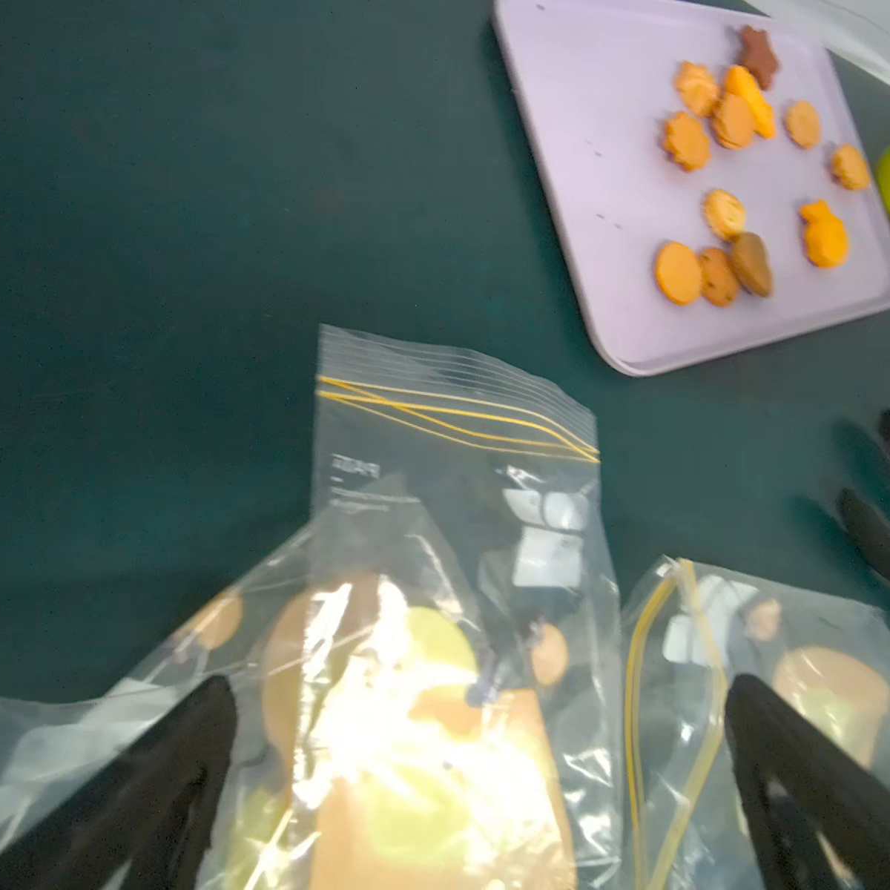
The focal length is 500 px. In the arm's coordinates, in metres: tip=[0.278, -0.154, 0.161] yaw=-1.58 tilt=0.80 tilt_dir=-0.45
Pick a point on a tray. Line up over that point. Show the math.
Tray: at (583, 153)
Going straight down, the gripper lands at: (346, 624)
Offset right in the picture ≈ 0.142 m
Offset up in the picture ≈ 0.281 m
Picture right, in the arm's axes = (cos(yaw), sin(yaw)) = (cos(-1.58), sin(-1.58)) = (-0.009, -1.000)
Picture up, in the arm's axes = (-sin(yaw), cos(yaw)) = (1.000, -0.009)
Move = offset right · picture right + offset up · picture up = 0.142 · (-0.009, -1.000) + 0.281 · (1.000, -0.009) = (0.280, -0.145) m
New position = tip + move = (0.278, -0.154) + (0.280, -0.145) = (0.558, -0.299) m
Length of the move = √(0.280² + (-0.145)²) = 0.315 m
Lined up already (within 0.02 m)? 0.315 ≥ 0.02, so no
